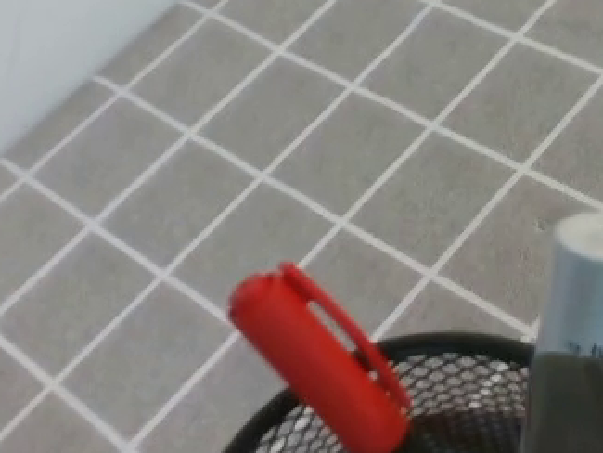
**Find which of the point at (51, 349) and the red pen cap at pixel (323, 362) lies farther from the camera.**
point at (51, 349)

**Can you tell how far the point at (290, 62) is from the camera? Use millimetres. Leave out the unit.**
429

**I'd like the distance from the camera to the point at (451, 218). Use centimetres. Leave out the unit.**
35.9

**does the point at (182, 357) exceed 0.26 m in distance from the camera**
Yes

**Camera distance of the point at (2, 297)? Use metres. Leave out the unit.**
0.395

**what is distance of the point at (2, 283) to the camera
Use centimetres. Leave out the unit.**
39.9

